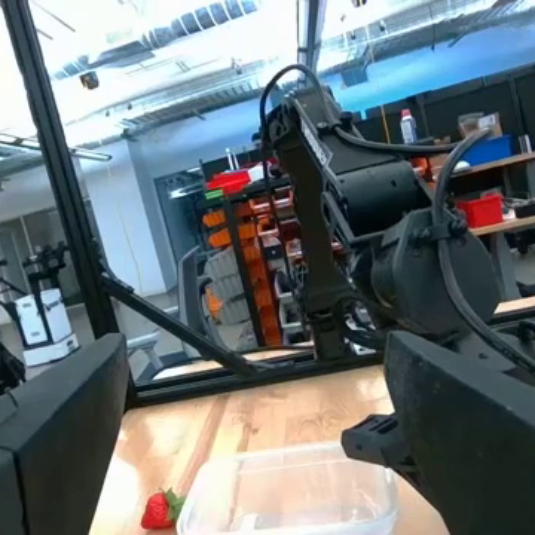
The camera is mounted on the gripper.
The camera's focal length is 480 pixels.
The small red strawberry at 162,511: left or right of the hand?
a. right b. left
b
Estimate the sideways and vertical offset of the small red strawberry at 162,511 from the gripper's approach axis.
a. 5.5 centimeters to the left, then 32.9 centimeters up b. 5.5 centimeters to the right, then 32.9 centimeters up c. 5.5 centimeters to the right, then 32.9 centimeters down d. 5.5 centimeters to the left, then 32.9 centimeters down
d
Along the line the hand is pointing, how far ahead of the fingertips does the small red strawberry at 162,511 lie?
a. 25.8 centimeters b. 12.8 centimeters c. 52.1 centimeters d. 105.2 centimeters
a
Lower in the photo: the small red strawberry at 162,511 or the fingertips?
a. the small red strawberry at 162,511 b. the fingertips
a
